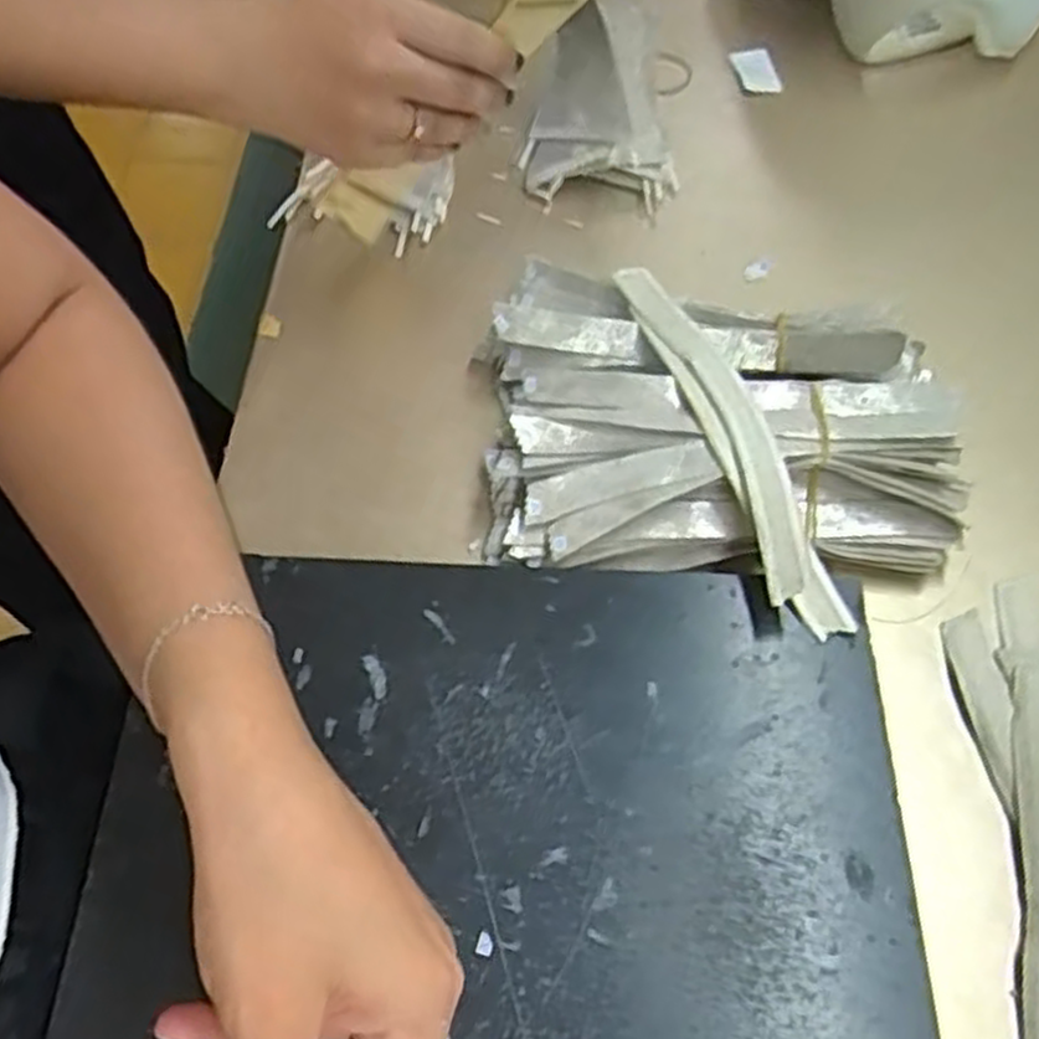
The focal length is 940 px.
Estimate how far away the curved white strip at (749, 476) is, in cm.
43.4
